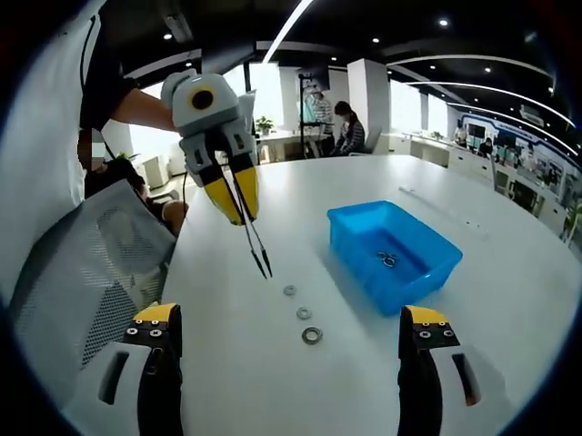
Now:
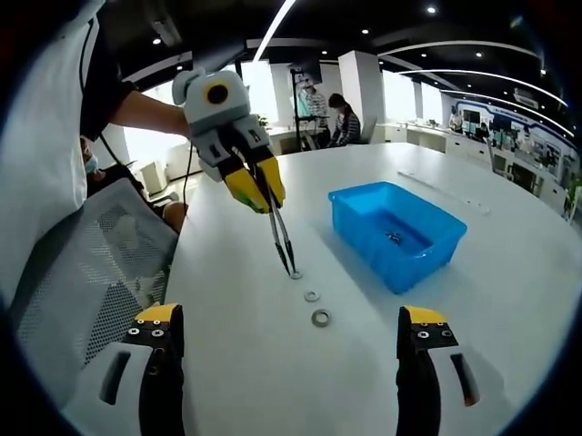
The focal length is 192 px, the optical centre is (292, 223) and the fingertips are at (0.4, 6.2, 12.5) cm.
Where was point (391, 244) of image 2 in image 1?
[385, 268]
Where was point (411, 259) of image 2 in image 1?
[404, 285]
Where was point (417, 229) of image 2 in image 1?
[414, 250]
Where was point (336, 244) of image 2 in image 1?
[331, 263]
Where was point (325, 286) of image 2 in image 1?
[317, 305]
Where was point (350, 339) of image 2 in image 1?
[340, 356]
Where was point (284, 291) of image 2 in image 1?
[276, 305]
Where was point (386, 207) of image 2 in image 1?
[384, 226]
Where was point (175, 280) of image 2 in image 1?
[173, 282]
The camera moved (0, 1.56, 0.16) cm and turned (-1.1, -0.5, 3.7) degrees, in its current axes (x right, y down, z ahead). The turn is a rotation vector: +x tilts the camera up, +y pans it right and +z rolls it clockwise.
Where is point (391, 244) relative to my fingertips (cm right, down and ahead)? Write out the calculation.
In image 1: (385, 268)
Lens distortion: too large to triangulate
Estimated depth: about 16.1 cm
Right of the camera: about 9.2 cm
Down from the camera: about 2.0 cm
Offset = (right, down, depth) - fingertips = (9.2, 2.0, 16.1) - (0.4, 6.2, 12.5) = (8.8, -4.2, 3.6) cm
If I closed now, would that point be between the fingertips? no
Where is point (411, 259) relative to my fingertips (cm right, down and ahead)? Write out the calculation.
In image 1: (404, 285)
Lens distortion: too large to triangulate
Estimated depth: about 13.8 cm
Right of the camera: about 10.1 cm
Down from the camera: about 3.0 cm
Offset = (right, down, depth) - fingertips = (10.1, 3.0, 13.8) - (0.4, 6.2, 12.5) = (9.7, -3.2, 1.3) cm
If I closed now, would that point be between the fingertips? no
